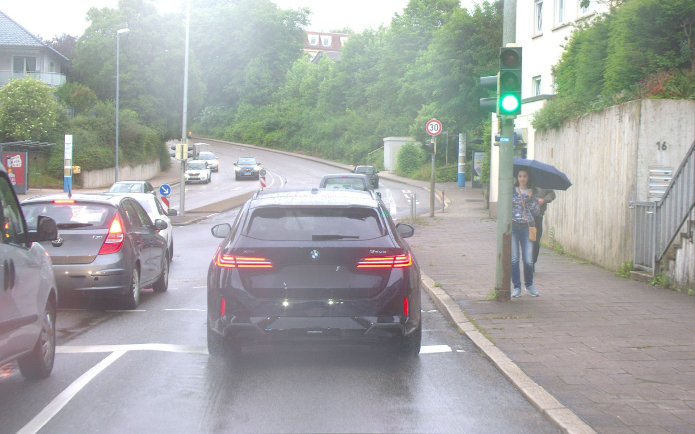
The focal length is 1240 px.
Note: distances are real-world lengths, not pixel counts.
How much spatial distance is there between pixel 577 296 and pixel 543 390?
23.7ft

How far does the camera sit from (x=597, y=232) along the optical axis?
885 inches

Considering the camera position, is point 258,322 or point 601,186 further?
point 601,186

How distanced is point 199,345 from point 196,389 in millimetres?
378

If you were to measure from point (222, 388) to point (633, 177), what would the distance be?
11.7 meters

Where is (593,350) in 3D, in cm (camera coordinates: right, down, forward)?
(228, 126, 1137)

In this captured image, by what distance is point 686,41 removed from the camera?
19655 millimetres

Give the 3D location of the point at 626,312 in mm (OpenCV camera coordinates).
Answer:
(3209, 1137, 14163)

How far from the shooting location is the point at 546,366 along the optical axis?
33.7 ft

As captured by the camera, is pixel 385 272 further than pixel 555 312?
No

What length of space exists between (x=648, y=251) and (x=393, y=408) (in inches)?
390

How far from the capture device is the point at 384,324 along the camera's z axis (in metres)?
9.75

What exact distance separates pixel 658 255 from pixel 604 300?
2.84m

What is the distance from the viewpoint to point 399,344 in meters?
9.73

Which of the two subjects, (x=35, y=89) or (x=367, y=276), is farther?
(x=35, y=89)

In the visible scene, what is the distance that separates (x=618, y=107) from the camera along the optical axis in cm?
2161

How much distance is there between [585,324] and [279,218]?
15.5ft

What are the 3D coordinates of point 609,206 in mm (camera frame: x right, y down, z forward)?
(4601, -101, 21583)

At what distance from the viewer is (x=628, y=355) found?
11.1m

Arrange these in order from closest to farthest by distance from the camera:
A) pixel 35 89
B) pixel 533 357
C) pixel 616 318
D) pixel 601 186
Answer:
1. pixel 533 357
2. pixel 616 318
3. pixel 601 186
4. pixel 35 89

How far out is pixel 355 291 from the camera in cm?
971

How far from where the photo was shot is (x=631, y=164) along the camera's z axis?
19.9m

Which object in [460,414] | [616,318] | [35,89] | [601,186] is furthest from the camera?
[35,89]
